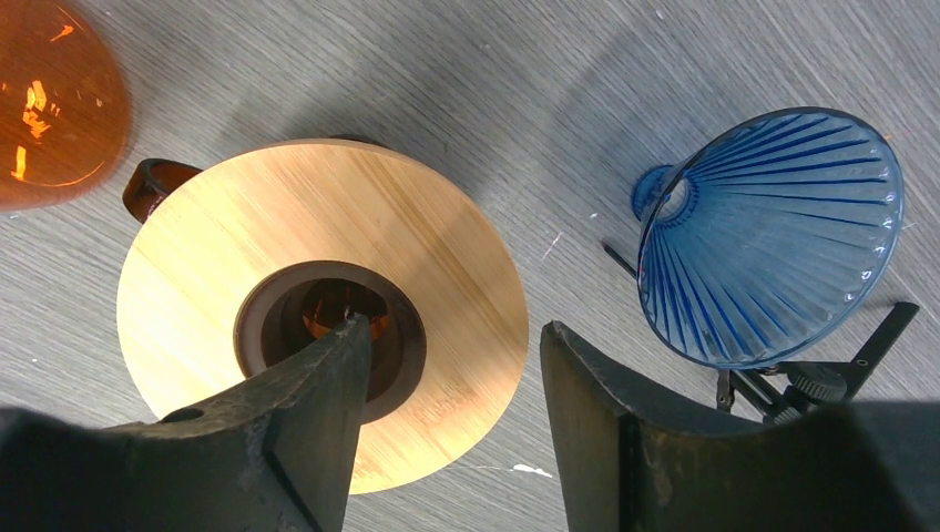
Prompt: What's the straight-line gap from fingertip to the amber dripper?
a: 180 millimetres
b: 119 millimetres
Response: a: 180 millimetres

